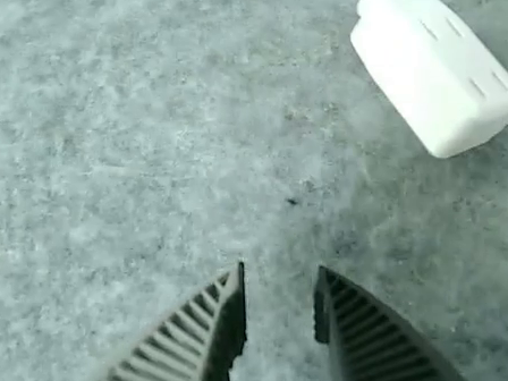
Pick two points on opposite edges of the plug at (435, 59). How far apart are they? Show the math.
True span ≈ 3.3 cm
Opposite edges: (390, 99), (471, 29)
Apparent span = √((471 - 390)² + (99 - 29)²) = 107 px
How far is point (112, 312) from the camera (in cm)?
16.5
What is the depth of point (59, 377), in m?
0.163
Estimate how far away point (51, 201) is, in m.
0.178
